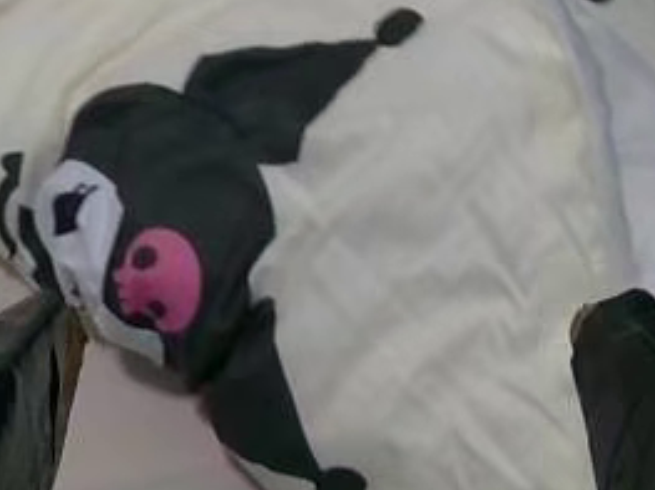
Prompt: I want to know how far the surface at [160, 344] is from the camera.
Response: Its depth is about 38.1cm.

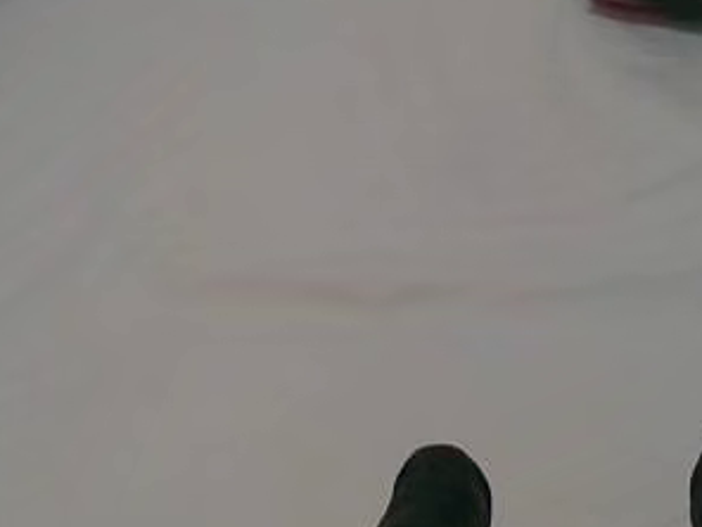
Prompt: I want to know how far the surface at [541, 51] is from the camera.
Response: Its depth is about 39.6cm.

